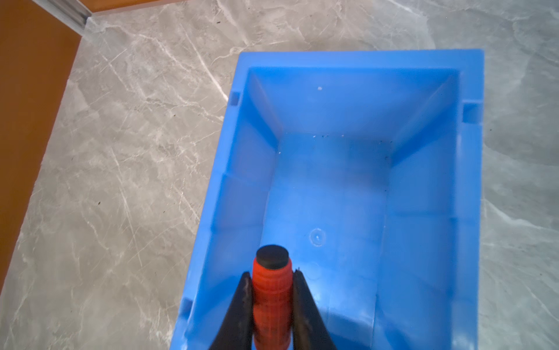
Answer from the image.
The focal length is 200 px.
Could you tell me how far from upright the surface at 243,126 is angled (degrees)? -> 3
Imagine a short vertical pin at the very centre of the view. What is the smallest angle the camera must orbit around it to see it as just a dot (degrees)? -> 17
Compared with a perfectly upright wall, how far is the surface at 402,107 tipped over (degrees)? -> 1
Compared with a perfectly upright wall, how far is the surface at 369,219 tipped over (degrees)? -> 89
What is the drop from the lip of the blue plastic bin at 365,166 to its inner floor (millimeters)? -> 108
